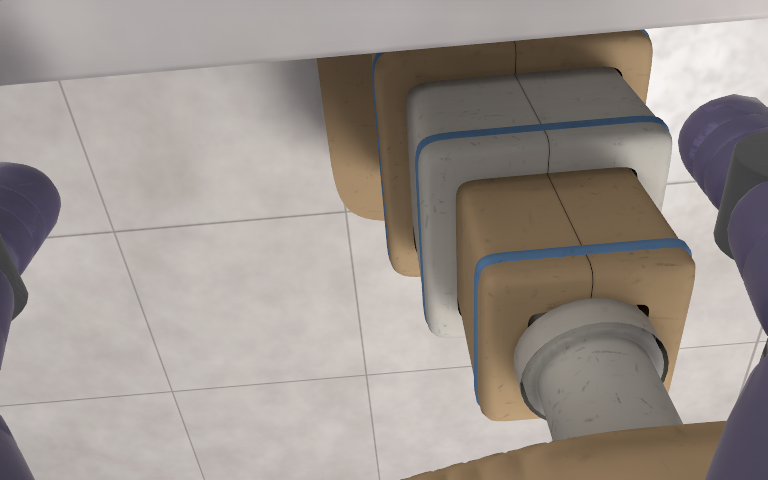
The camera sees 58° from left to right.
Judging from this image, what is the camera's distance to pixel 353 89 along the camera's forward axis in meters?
1.115

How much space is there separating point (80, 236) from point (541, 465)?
1333mm

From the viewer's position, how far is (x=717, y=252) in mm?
1595

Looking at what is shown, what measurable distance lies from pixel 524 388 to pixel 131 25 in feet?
1.379

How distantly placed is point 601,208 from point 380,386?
1.250m

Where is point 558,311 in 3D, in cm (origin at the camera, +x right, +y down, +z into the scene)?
(14.6, 6.0, 58.1)

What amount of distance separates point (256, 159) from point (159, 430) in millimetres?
884

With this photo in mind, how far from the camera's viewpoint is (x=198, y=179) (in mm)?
1425

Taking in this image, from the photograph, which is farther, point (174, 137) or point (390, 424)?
point (390, 424)

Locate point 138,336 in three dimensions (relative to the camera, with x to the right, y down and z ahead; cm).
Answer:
(-58.9, 23.1, 166.5)

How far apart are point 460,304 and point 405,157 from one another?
0.208 m

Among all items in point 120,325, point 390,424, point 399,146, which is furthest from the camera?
point 390,424

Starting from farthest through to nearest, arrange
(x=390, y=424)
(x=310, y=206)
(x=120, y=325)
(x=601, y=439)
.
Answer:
(x=390, y=424)
(x=120, y=325)
(x=310, y=206)
(x=601, y=439)

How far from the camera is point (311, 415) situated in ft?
6.082

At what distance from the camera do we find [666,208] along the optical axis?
151.8 centimetres

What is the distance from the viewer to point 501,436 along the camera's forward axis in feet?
6.361

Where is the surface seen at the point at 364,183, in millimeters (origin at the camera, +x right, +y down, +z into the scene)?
(-34, -99, 1216)

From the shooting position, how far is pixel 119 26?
0.397m

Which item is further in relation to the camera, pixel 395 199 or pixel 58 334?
pixel 58 334

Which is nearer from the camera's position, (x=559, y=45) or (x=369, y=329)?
(x=559, y=45)

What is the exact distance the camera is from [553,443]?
0.403 meters

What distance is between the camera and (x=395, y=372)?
177.4cm

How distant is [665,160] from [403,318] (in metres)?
1.039
